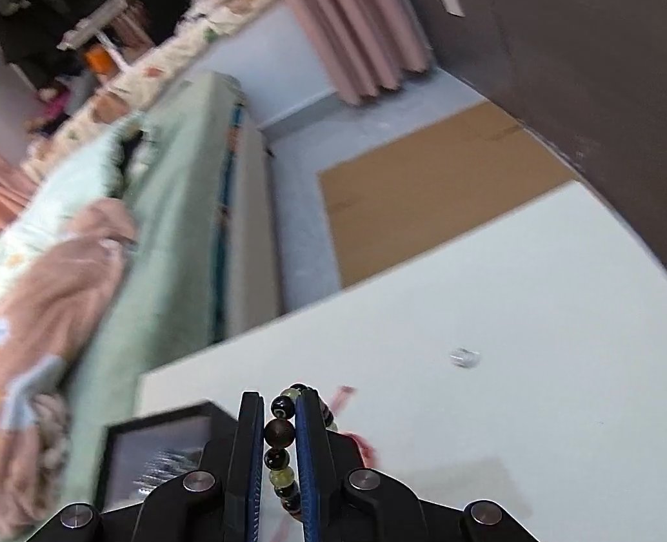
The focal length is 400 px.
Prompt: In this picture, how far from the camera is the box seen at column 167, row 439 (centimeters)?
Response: That's 25.4 centimeters.

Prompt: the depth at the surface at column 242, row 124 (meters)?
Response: Around 1.342 meters.

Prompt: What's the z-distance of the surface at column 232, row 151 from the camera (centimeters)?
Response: Close to 108.5 centimeters.

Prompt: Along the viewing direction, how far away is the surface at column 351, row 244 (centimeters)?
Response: Estimated at 106.8 centimeters.

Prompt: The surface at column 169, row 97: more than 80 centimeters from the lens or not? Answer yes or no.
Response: Yes

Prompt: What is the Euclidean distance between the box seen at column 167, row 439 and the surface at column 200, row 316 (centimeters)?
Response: I get 30.2 centimeters.

